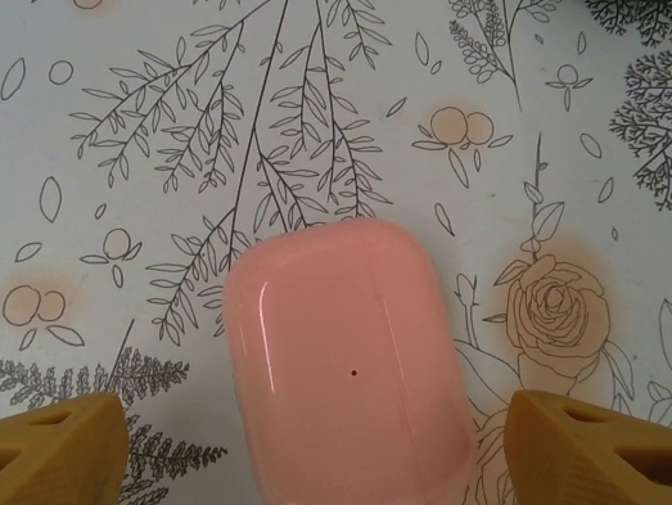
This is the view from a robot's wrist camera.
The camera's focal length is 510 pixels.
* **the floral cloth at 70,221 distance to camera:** 4.5 inches
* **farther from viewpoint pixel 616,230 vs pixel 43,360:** Pixel 616,230
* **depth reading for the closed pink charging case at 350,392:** 3.8 inches
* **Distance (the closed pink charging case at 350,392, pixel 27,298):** 2.9 inches
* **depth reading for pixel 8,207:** 4.4 inches
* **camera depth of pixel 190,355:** 4.4 inches
